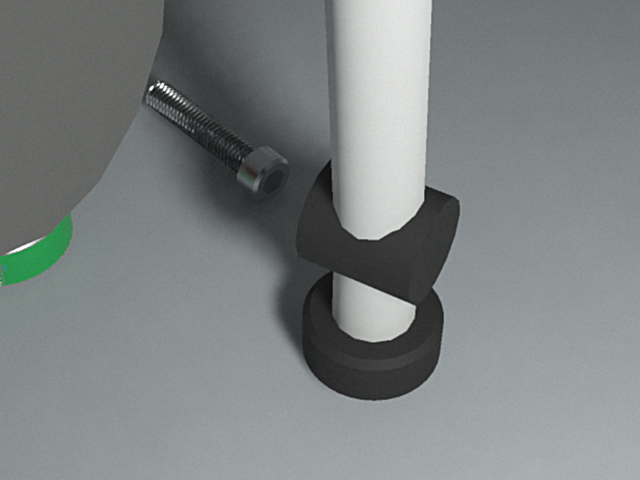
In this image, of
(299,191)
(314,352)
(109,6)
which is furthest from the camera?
(299,191)

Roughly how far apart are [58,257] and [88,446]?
133 millimetres

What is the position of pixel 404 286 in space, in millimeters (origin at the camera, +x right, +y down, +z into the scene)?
(41, 23, 675)

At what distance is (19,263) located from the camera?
2.589 ft

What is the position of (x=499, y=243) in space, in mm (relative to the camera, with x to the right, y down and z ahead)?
(109, 2, 832)

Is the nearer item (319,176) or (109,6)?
(109,6)

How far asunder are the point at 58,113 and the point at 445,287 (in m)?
0.619

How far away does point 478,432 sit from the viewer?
29.06 inches

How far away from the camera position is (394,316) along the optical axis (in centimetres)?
72.2

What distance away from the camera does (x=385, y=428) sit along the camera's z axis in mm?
739

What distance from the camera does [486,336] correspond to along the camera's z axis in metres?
0.783

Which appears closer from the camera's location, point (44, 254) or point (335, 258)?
point (335, 258)

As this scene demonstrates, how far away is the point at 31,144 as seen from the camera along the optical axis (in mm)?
197

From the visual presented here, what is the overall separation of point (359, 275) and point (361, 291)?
0.068 feet

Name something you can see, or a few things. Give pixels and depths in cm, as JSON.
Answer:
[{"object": "bolt", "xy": [222, 142], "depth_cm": 85.5}]

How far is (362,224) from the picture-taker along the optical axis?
2.186 feet

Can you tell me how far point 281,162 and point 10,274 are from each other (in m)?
0.175

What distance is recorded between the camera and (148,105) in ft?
2.938
